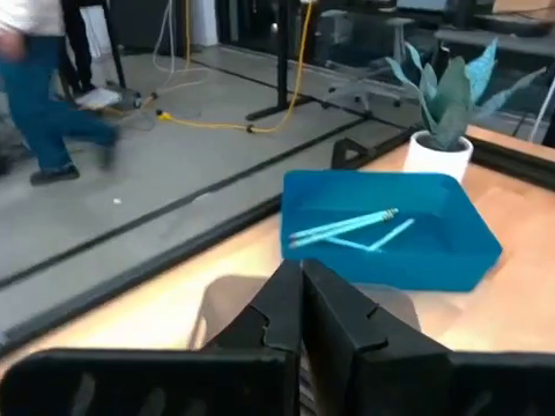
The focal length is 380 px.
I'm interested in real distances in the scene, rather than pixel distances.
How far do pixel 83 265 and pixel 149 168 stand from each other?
89.5 centimetres

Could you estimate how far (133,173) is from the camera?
237.5 cm

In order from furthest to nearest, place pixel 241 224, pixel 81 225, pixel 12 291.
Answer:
pixel 81 225, pixel 12 291, pixel 241 224

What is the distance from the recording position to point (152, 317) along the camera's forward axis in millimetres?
431

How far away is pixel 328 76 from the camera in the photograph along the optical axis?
148.74 inches

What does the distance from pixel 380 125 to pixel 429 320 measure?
8.885 feet

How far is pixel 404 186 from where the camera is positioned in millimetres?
584

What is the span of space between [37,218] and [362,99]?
258.1 cm

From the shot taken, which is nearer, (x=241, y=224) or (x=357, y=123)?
(x=241, y=224)

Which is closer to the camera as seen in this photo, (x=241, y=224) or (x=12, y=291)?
(x=241, y=224)

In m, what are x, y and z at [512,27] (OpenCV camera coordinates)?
(0.610, -0.471, 1.008)

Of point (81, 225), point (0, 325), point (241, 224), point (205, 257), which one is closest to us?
point (205, 257)

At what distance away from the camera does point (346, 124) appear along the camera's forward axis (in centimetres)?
298.7

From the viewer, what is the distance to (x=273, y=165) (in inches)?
96.86

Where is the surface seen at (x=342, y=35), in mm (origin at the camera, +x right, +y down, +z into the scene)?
(531, -1422, 3121)

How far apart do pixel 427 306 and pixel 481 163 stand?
1.350ft

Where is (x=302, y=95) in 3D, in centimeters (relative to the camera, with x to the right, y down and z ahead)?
(22.0, -103.0, 345.3)

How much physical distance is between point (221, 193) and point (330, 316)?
2.163 metres

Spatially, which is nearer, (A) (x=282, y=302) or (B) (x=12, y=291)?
(A) (x=282, y=302)

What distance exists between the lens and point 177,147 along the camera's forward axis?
8.758 feet

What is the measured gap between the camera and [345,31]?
10.185 feet

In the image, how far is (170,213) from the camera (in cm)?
204.6

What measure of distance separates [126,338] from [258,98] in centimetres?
319.6
